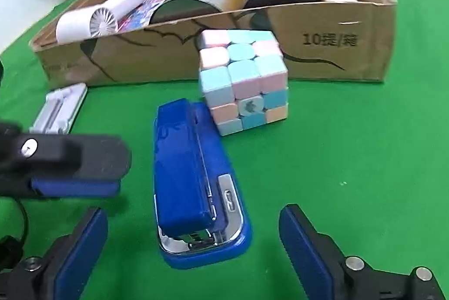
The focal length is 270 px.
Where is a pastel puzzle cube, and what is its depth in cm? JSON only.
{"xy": [243, 73], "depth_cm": 18.0}
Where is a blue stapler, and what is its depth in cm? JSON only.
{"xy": [204, 227], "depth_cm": 13.3}
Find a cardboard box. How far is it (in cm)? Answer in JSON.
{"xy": [327, 40], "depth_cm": 18.7}
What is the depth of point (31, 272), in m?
0.068
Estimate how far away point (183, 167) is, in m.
0.154
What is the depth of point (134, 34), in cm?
23.9
